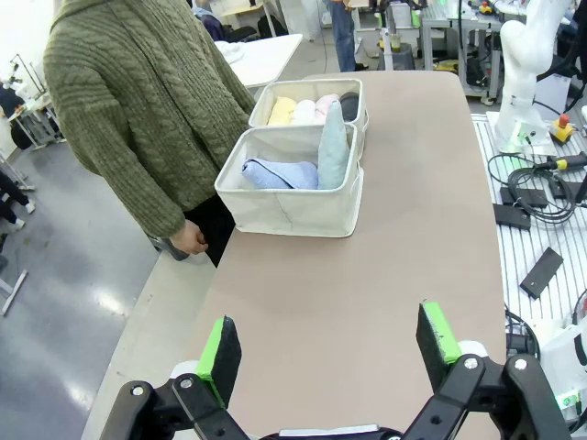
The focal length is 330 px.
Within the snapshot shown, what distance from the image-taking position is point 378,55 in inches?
125.98

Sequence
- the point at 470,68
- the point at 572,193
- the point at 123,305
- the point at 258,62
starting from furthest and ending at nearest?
the point at 470,68 > the point at 123,305 > the point at 258,62 > the point at 572,193

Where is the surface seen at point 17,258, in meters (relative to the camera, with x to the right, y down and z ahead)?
(-2.644, 0.346, 2.429)

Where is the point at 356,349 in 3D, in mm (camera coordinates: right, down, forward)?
(112, 219, 542)

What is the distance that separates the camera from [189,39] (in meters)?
0.687

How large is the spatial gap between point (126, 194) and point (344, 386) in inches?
22.25

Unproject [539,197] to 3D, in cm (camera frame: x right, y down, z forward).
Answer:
(71.5, -7.4, 77.0)

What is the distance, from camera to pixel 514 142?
2.989 ft

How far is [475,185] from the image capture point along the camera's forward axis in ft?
2.288

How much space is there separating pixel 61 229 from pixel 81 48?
265.4 centimetres

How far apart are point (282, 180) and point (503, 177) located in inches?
27.60

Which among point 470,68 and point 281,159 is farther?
point 470,68

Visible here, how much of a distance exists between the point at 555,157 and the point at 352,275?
0.817m

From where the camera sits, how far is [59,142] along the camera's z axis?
3853 mm

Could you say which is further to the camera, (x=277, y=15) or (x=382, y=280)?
(x=277, y=15)

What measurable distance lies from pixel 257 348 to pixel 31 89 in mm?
5248

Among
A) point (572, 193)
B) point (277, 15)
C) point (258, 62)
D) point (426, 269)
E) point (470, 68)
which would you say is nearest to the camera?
point (426, 269)

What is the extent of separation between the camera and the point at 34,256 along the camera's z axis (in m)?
2.392

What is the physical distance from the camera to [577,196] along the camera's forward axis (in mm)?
730

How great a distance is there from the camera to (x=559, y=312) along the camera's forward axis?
579 millimetres

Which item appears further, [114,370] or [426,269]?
[114,370]

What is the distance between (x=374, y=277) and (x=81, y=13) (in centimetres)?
80.7

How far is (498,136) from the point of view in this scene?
0.964 m
